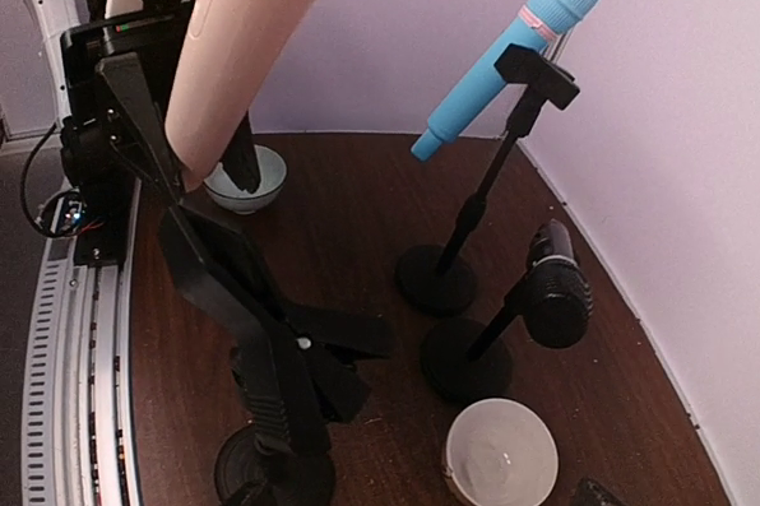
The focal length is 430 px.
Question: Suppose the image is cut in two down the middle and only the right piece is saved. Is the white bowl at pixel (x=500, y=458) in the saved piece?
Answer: yes

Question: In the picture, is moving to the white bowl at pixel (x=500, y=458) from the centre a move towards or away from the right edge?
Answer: towards

